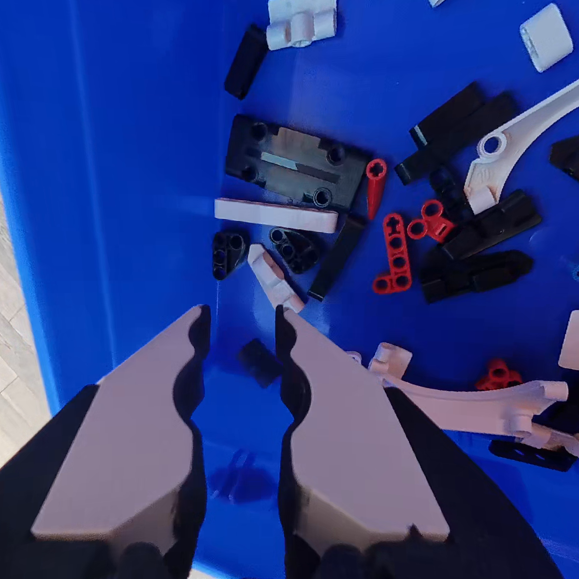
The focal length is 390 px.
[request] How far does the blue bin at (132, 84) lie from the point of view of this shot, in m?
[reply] 0.125 metres
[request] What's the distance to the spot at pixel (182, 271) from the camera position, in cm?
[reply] 16.7 centimetres
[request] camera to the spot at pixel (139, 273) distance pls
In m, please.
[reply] 0.140 metres
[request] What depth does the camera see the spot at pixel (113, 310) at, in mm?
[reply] 131 millimetres
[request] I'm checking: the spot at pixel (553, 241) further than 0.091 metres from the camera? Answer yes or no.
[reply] yes
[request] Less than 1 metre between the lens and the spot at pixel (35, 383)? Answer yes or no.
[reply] no
